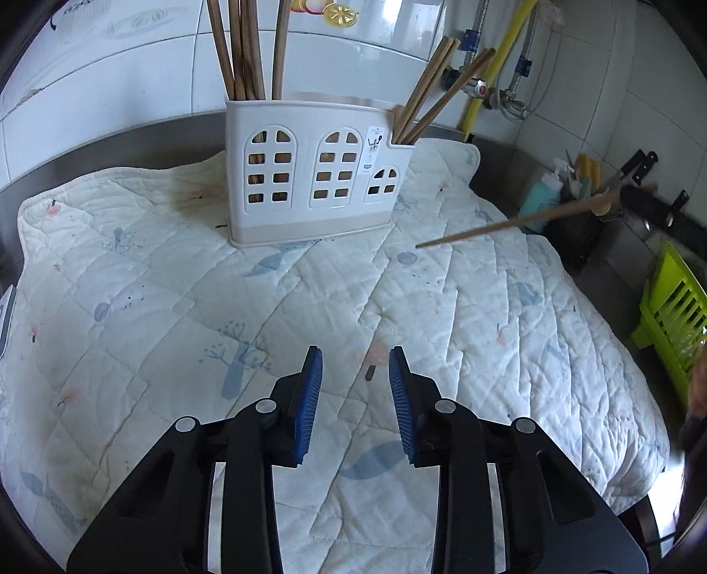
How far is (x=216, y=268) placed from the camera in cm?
22.6

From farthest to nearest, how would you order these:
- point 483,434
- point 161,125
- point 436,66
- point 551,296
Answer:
point 551,296, point 161,125, point 436,66, point 483,434

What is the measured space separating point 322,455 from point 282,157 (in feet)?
0.735

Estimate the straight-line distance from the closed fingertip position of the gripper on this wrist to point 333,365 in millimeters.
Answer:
60

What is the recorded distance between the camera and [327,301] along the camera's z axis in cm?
22.5

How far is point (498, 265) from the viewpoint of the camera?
1.045 ft

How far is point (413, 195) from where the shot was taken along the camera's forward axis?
0.407m

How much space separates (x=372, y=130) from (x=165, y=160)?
0.808 feet

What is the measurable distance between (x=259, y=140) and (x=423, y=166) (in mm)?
310

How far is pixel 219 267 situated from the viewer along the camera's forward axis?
0.744 ft

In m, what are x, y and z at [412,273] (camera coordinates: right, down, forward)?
(0.057, -0.012, 0.272)

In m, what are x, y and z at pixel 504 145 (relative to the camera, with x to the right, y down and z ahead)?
(0.325, -0.306, 0.476)

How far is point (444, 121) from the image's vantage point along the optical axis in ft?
1.342

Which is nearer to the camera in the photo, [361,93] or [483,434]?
[483,434]

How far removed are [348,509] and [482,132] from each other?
616 millimetres

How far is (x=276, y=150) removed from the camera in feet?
0.652

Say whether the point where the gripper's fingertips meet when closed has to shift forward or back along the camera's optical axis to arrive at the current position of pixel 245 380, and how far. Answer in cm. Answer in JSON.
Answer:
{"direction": "forward", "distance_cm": 3.1}

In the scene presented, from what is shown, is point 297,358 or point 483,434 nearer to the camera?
point 483,434

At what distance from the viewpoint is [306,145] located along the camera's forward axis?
0.673 feet

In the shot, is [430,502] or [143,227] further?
[143,227]

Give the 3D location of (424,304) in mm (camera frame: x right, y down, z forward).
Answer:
(63, 18, 243)

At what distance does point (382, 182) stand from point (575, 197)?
0.423 meters

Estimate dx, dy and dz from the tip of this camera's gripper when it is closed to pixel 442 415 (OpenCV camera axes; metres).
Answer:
(0.026, 0.004, -0.058)

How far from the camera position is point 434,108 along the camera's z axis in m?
0.219

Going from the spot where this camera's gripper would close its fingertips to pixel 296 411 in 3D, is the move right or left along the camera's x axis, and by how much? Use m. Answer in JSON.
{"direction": "left", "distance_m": 0.018}

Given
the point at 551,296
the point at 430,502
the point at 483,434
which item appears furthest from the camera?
the point at 551,296

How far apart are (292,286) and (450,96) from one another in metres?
0.233
